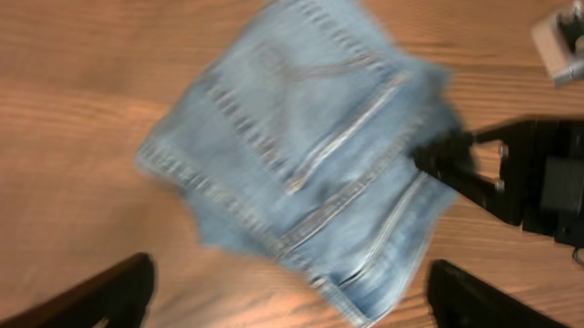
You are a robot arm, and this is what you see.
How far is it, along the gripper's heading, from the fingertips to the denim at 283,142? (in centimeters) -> About 18.6 centimeters, forward only.
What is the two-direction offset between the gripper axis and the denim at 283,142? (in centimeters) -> It's 0.8 centimeters left and 3.1 centimeters down.
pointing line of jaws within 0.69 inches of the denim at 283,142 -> no
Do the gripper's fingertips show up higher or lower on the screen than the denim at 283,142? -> The gripper's fingertips are lower in the photo.
